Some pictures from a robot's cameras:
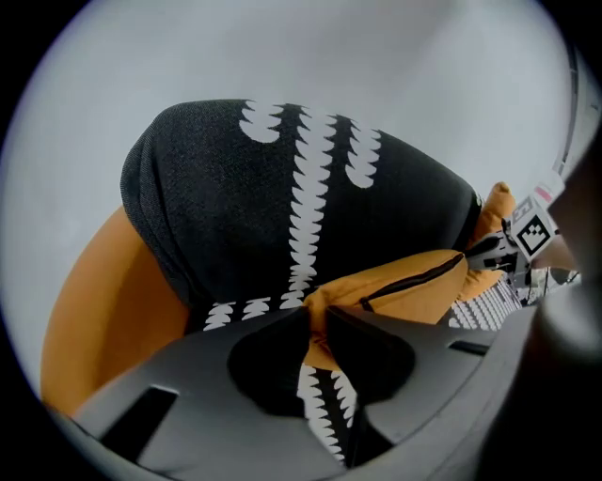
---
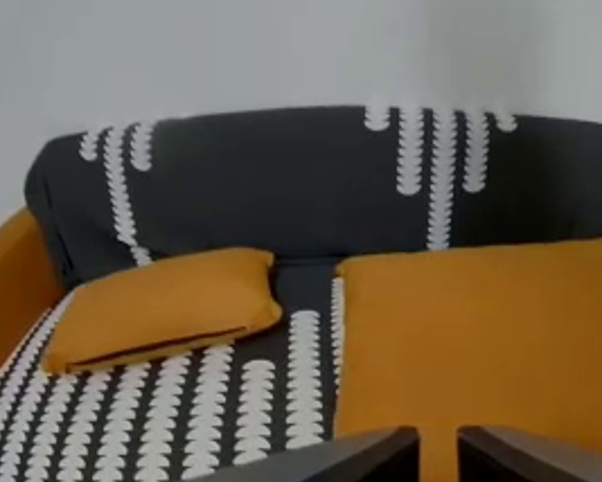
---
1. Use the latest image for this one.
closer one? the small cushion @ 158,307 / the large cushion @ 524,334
That's the large cushion.
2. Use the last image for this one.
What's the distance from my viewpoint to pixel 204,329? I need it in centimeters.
It's 44.9 centimeters away.
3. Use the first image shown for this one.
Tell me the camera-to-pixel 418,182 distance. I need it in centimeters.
Its depth is about 19.9 centimeters.
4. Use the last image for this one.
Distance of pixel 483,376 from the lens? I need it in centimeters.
Close to 29.0 centimeters.
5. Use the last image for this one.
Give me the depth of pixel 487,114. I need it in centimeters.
Pixel 487,114 sits about 58.0 centimeters away.
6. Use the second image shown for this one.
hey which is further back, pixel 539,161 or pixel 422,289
Pixel 539,161 lies farther out.
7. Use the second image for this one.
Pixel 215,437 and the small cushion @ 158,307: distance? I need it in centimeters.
Around 18.3 centimeters, point to point.
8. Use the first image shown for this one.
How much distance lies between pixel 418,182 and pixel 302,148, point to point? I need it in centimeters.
Around 20.5 centimeters.
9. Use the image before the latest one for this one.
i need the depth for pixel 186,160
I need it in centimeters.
It's 11.9 centimeters away.
